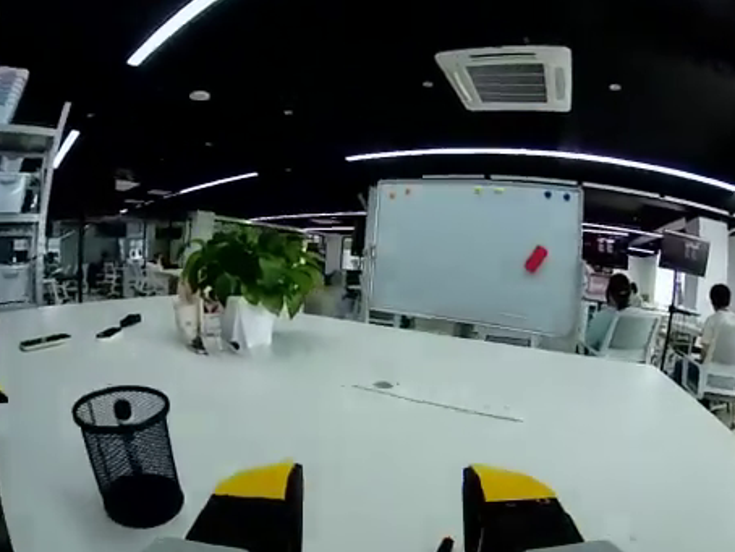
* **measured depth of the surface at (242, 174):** 17.0 feet
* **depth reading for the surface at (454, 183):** 4.5 feet
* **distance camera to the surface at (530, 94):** 7.3 feet
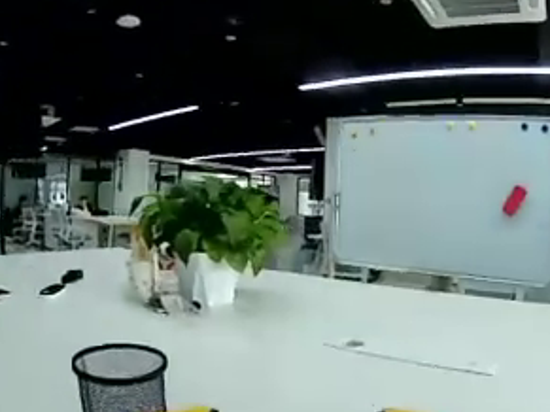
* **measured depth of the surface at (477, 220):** 4.2 feet
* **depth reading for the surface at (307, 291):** 3.7 feet
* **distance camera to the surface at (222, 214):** 2.8 feet
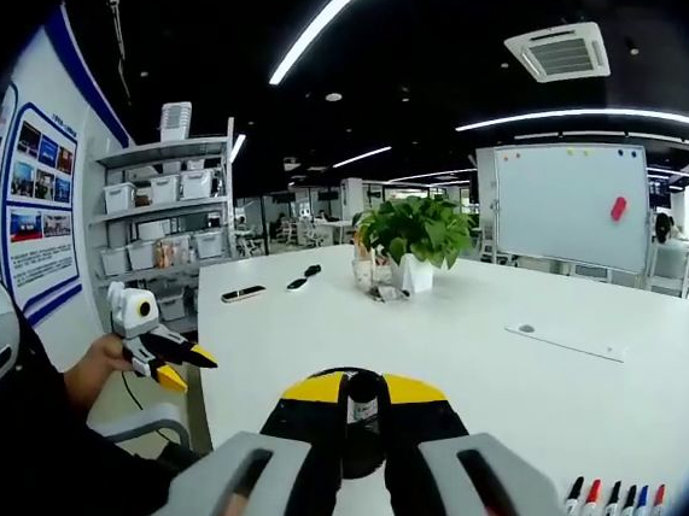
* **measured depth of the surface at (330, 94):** 9.7 feet
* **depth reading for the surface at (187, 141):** 6.1 feet
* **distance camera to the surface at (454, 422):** 0.2 feet
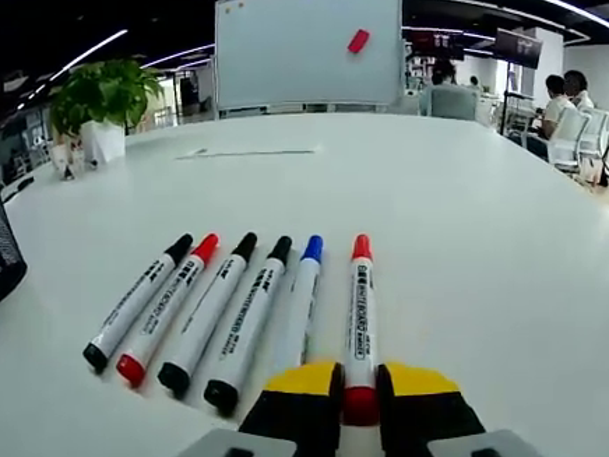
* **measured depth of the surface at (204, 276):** 0.6 feet
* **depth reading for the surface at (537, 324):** 0.4 feet
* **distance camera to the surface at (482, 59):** 15.0 feet
